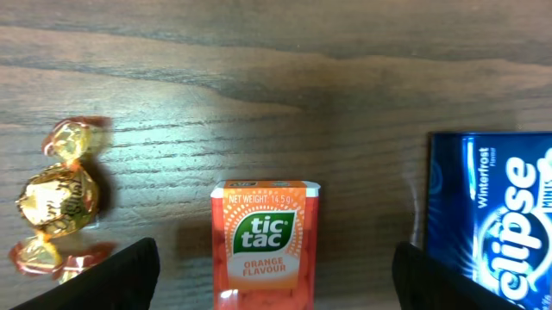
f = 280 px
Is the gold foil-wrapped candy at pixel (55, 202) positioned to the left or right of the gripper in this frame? Left.
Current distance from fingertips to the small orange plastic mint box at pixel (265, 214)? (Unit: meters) The small orange plastic mint box at pixel (265, 214) is 0.015 m away.
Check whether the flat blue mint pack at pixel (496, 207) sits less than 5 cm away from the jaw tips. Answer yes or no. No
